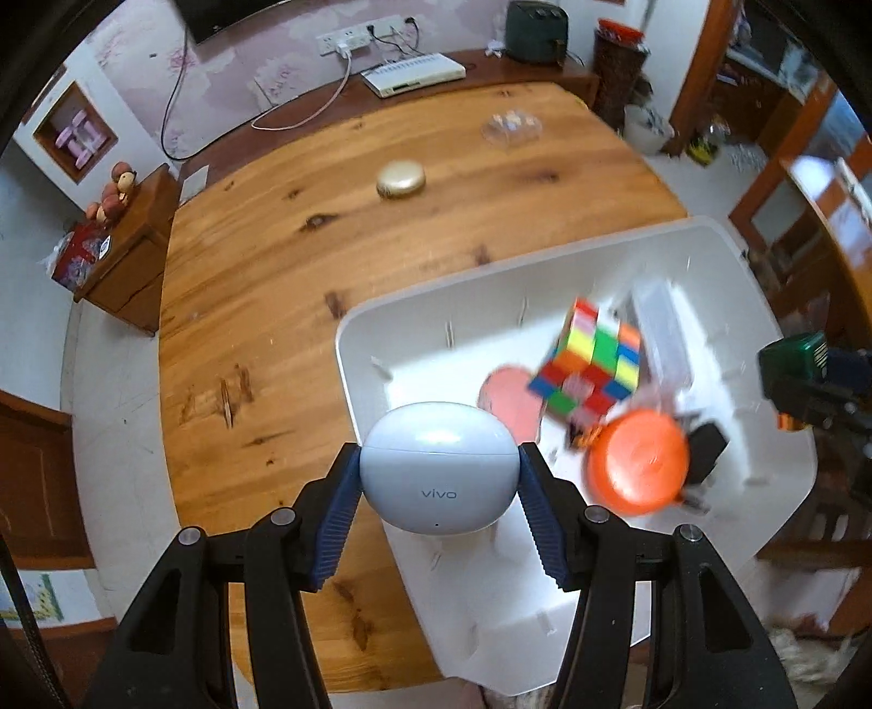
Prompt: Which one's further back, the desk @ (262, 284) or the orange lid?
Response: the desk

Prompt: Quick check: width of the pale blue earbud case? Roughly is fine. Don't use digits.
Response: five centimetres

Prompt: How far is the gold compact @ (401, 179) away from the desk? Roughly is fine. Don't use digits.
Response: seventeen centimetres

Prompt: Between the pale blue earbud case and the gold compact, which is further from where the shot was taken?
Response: the gold compact

